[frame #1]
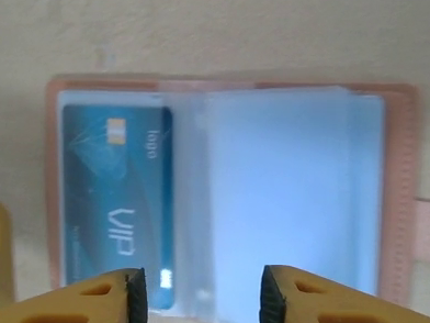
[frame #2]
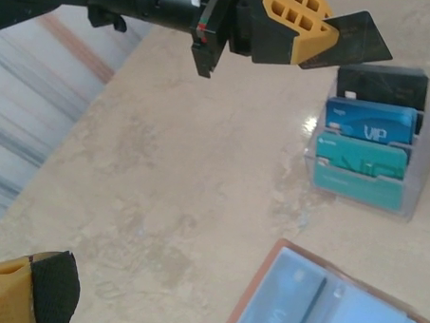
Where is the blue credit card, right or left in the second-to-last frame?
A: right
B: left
B
